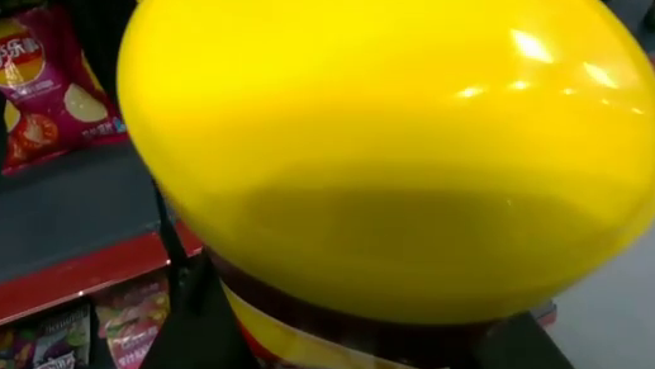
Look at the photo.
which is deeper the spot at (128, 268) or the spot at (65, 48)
the spot at (65, 48)
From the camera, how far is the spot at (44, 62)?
48.1 cm
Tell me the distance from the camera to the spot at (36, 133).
48.6 cm
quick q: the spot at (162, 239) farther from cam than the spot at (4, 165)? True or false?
false
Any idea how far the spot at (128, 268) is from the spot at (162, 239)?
4.7 cm
